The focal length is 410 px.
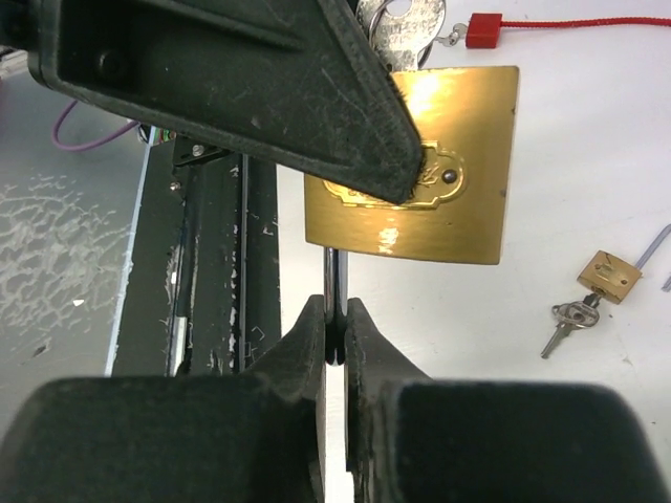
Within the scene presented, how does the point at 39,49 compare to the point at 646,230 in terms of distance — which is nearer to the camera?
the point at 39,49

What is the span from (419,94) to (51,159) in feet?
2.10

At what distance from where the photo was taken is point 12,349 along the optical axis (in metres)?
0.41

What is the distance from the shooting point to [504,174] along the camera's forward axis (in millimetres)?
80

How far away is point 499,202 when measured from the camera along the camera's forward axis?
0.266ft

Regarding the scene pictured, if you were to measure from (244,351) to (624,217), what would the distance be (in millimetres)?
319

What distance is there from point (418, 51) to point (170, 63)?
53 millimetres

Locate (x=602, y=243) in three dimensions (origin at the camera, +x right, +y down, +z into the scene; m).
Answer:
(0.194, -0.009, 0.300)

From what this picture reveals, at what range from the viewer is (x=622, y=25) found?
1.272ft

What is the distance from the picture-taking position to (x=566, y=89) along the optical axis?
372 mm

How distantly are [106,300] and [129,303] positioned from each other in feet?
0.10

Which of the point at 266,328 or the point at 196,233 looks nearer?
the point at 266,328

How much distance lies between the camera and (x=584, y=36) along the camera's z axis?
395 mm

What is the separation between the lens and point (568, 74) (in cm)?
37.8

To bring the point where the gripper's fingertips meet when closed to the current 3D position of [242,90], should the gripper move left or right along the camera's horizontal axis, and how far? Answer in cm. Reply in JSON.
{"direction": "left", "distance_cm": 1.9}

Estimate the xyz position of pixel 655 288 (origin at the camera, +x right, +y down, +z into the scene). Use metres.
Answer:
(0.215, 0.022, 0.276)

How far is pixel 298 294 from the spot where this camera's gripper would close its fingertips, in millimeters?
206

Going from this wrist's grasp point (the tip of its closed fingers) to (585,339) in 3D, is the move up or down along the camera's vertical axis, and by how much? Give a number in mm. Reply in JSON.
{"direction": "down", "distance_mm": 37}

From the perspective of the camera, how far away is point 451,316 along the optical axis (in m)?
0.31

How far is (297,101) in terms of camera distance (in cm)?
8.2

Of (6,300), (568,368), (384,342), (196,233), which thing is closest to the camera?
(384,342)

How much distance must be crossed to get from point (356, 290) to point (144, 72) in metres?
0.26

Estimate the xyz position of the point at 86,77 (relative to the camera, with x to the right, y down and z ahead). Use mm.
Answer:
(-54, -39, 87)

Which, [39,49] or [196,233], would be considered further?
[196,233]

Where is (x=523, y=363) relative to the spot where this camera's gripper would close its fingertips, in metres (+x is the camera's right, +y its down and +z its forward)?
(0.126, 0.054, 0.129)

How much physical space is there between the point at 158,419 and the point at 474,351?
28.6 cm

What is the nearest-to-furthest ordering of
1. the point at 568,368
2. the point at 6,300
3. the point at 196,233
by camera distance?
the point at 568,368 < the point at 196,233 < the point at 6,300
